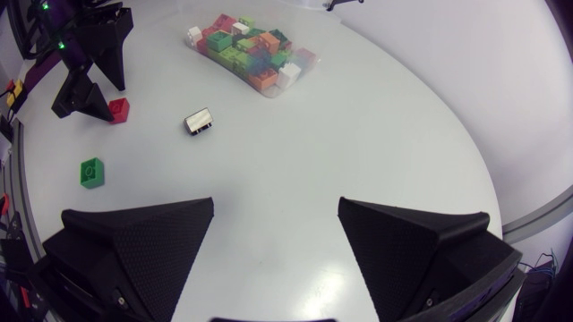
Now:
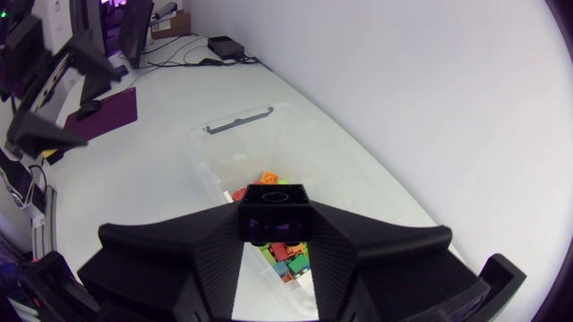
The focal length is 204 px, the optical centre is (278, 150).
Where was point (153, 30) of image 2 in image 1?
out of view
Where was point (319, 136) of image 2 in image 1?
out of view
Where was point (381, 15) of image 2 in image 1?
out of view
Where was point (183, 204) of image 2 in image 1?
[152, 56]
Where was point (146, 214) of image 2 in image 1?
hidden
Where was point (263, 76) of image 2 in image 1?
out of view
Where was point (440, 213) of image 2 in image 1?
[402, 54]
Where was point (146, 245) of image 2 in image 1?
on the gripper
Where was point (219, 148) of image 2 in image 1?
out of view
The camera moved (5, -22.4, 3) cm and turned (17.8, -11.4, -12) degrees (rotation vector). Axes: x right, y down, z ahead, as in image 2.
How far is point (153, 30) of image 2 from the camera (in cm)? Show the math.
Match in image 1: out of view, so can't triangulate
Estimated depth ≈ 148.4 cm
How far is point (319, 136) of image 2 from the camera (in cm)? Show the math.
Match in image 1: out of view, so can't triangulate
Estimated depth ≈ 30.9 cm
